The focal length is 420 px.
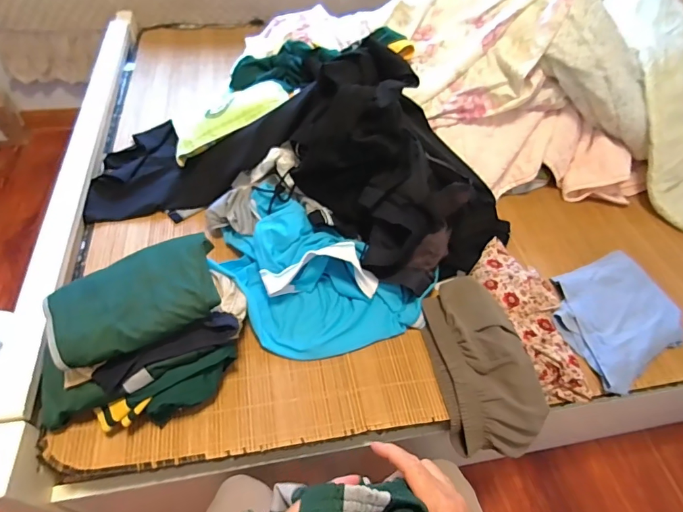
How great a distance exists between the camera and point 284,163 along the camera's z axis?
0.834 metres

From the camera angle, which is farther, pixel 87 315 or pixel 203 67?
pixel 203 67

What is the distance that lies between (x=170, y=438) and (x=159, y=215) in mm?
465

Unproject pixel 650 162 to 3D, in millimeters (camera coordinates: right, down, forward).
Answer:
(767, -231, 1051)

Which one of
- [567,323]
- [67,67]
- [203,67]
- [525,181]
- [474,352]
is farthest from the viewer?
[67,67]

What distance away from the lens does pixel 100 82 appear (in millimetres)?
1071

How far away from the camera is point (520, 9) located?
892 millimetres

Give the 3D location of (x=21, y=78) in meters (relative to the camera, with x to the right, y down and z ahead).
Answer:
(-1.097, -0.606, 1.425)

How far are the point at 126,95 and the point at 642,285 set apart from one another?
52.84 inches

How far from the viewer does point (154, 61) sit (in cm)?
125.1

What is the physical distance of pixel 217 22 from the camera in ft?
4.884

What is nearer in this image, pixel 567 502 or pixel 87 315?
pixel 87 315

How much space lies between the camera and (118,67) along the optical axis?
115.3cm

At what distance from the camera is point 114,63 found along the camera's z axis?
3.771ft

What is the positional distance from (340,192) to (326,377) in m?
0.346

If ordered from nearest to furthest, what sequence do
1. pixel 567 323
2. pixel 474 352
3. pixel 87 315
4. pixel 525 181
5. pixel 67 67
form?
1. pixel 87 315
2. pixel 474 352
3. pixel 567 323
4. pixel 525 181
5. pixel 67 67

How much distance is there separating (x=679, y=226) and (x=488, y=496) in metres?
0.828

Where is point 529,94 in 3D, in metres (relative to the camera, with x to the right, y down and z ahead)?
(0.411, -0.354, 0.928)

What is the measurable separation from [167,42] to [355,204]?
996 millimetres

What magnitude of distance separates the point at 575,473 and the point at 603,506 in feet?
0.293

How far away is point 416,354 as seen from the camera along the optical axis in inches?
30.62

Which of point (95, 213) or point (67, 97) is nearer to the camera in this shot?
point (95, 213)

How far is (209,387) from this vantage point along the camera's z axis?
658mm
